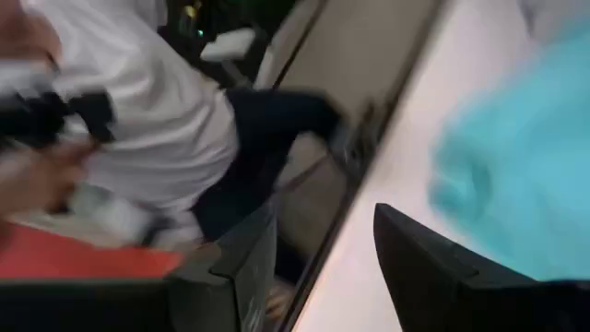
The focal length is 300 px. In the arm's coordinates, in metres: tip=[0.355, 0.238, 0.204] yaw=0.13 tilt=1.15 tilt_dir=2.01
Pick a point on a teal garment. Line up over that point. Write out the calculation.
Teal garment: at (511, 188)
Going straight down, the gripper lands at: (453, 326)
Error right in the image ≈ 0.082 m
Error up in the image ≈ 0.101 m
Image right, in the arm's axes = (cos(yaw), sin(yaw)) = (cos(0.13), sin(0.13)) = (0.992, 0.130)
Image up, in the arm's axes = (-sin(yaw), cos(yaw)) = (-0.130, 0.992)
Move = error right × image right + error up × image up = 0.082 × (0.992, 0.130) + 0.101 × (-0.130, 0.992) = (0.068, 0.111) m
Goal = tip + move = (0.355, 0.238) + (0.068, 0.111) = (0.423, 0.349) m
Distance to move = √(0.068² + 0.111²) = 0.130 m
Lined up to begin with (within 0.02 m)? 0.130 ≥ 0.02, so no
